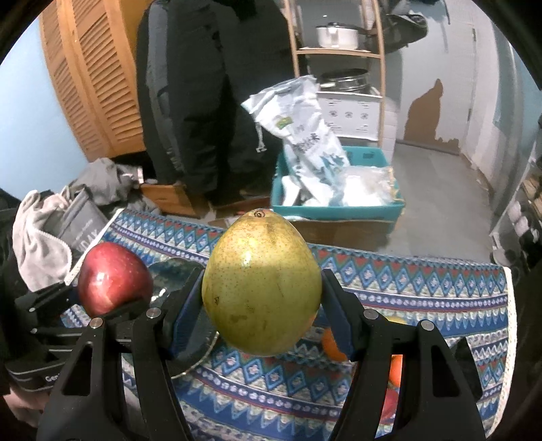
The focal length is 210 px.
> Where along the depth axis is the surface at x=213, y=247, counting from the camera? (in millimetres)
about 443 millimetres
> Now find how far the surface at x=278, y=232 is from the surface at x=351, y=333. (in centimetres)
about 5.4 centimetres
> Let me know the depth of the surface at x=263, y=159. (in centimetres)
about 62.0 centimetres
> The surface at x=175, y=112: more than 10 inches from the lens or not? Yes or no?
yes
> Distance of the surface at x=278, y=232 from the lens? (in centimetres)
about 9.6 centimetres
